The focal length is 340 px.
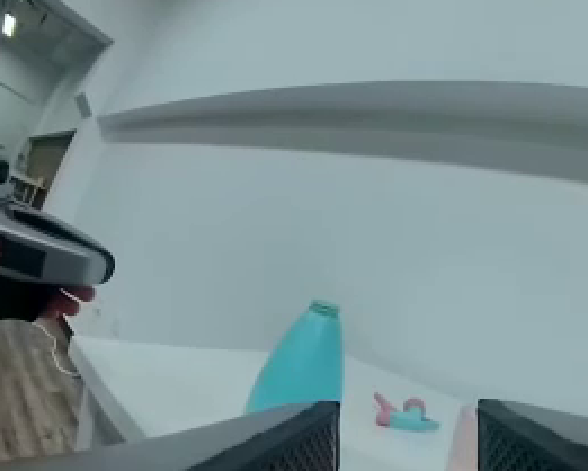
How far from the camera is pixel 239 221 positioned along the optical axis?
1341mm

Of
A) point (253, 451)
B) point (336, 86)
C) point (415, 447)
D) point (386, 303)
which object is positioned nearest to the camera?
point (253, 451)

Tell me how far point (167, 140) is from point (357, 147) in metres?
1.382

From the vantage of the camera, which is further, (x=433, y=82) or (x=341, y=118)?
(x=341, y=118)

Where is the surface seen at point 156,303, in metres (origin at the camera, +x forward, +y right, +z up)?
(1.576, -0.630, -0.299)

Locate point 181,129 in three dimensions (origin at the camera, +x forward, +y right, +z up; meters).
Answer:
(1.972, -0.660, 0.594)

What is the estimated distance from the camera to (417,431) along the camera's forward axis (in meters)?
0.398

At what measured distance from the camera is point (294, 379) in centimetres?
26.3

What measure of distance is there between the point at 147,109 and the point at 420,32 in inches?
69.98

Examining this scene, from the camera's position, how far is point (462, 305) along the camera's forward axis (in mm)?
708

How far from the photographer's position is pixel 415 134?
940mm

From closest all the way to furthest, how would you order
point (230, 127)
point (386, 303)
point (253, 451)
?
point (253, 451) → point (386, 303) → point (230, 127)

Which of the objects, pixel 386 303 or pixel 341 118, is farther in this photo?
pixel 341 118

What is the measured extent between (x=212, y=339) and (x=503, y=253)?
1016mm

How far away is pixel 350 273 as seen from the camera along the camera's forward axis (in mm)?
941

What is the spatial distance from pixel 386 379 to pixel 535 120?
736 mm

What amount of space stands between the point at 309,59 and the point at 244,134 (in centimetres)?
48.9

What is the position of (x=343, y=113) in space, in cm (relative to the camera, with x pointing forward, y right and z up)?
(115.1, 15.8, 42.5)

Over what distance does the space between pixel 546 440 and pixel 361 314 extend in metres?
0.842

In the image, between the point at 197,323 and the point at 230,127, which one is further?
the point at 230,127

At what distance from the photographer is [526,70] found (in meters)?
0.616

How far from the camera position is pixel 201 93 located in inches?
62.91

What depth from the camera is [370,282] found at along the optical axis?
2.922 feet
